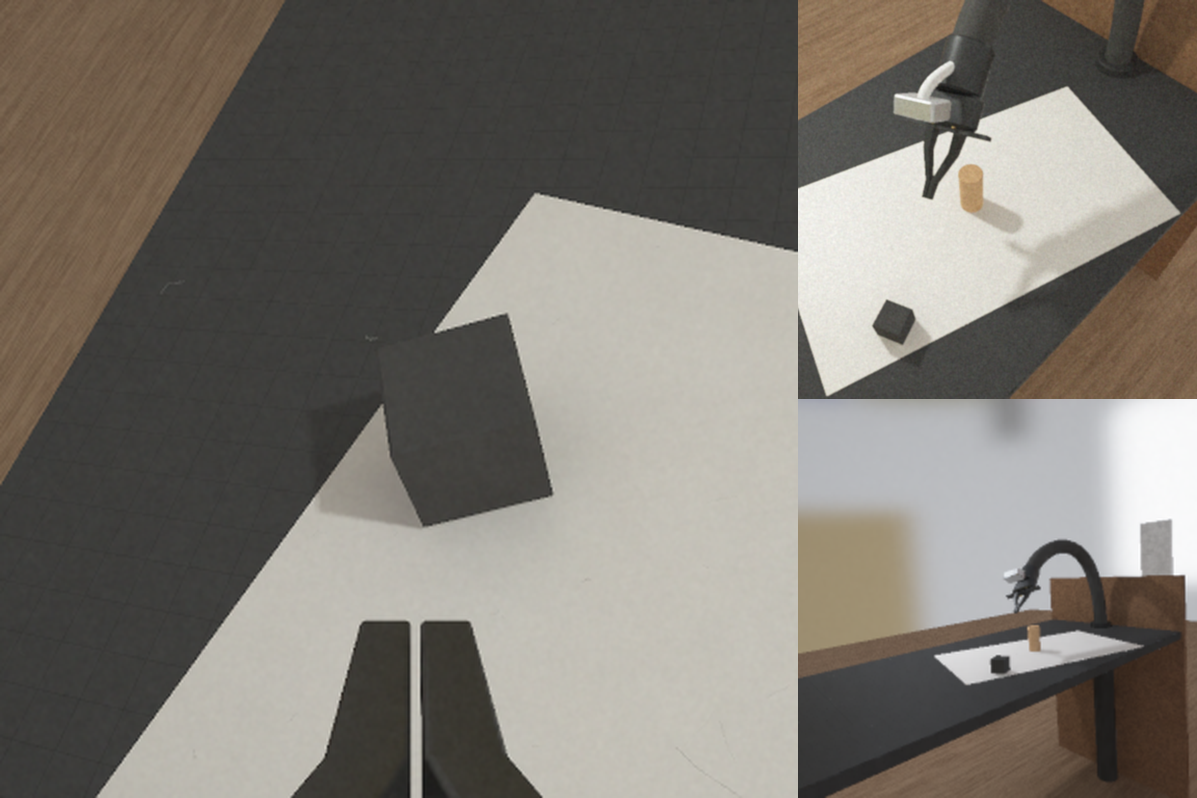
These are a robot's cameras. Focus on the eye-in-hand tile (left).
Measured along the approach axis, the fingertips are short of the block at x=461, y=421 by 158 mm.
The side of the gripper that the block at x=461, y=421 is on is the right.
